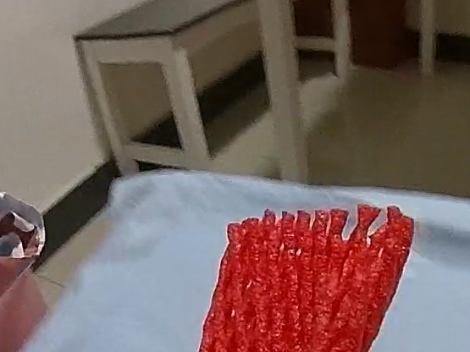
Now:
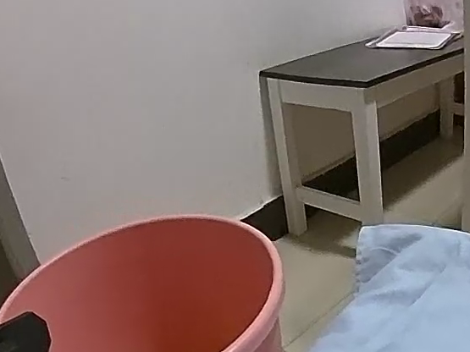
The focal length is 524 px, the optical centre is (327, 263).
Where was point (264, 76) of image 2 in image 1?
[78, 40]
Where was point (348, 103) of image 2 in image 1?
[158, 54]
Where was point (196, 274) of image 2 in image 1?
out of view
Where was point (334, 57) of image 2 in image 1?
[148, 10]
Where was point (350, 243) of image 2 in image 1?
hidden
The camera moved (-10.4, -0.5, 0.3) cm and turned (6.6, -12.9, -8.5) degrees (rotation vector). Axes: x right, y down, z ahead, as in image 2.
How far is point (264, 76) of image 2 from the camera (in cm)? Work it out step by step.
Same point in image 1: (78, 40)
Lens distortion: too large to triangulate
Depth ≈ 117.6 cm
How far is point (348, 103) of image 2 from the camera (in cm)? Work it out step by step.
Same point in image 1: (158, 54)
Lens distortion: too large to triangulate
Depth ≈ 105.9 cm
